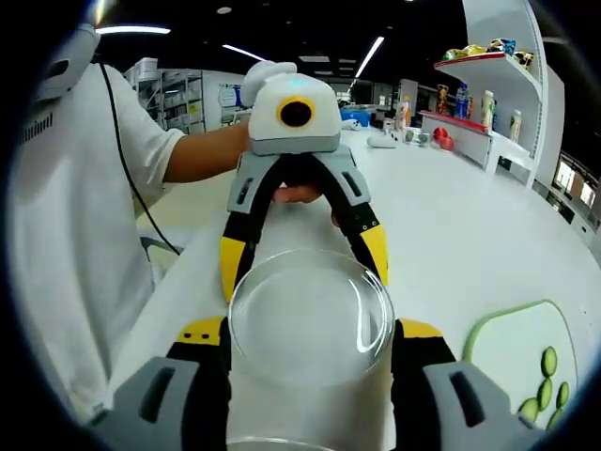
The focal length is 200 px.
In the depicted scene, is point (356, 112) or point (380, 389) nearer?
point (380, 389)

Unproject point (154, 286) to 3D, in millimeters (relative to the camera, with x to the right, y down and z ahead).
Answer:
(-262, 100, 238)

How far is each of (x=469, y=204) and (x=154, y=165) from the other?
528 millimetres

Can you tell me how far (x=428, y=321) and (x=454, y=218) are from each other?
18.4 cm

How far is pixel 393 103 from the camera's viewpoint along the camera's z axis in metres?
4.927

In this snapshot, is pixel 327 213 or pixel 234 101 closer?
pixel 327 213

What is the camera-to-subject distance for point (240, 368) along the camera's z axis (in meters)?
0.090

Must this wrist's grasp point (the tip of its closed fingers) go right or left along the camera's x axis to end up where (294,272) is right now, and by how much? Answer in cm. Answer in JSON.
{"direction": "left", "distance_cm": 2.5}

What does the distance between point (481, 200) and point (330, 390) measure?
0.417 metres

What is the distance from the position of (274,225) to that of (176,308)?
0.131m

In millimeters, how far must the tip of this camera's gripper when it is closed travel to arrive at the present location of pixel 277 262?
50

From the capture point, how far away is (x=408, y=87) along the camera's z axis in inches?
177.79

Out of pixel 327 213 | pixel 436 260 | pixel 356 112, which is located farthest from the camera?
pixel 356 112

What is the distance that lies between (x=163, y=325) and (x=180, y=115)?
5.022m

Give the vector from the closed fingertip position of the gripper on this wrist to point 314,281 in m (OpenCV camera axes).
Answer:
(-0.010, -0.015, 0.014)

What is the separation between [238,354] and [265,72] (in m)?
0.203

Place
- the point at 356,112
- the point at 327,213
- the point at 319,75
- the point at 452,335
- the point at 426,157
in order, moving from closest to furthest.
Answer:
1. the point at 452,335
2. the point at 327,213
3. the point at 426,157
4. the point at 356,112
5. the point at 319,75

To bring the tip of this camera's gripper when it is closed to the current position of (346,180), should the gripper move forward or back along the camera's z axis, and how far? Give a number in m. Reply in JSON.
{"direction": "forward", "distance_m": 0.034}

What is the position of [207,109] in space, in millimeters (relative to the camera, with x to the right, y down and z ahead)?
(-2911, -3198, 4183)

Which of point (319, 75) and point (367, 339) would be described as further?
point (319, 75)

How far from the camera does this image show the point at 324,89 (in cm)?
11.7

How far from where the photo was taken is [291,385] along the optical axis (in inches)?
3.32

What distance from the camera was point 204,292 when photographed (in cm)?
13.4

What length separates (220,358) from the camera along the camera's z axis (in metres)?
0.061

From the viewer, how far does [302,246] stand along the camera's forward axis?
18.4cm

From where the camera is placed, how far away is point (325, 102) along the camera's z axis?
0.122 metres

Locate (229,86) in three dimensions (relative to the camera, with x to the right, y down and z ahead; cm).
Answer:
(-263.9, -439.6, 472.2)
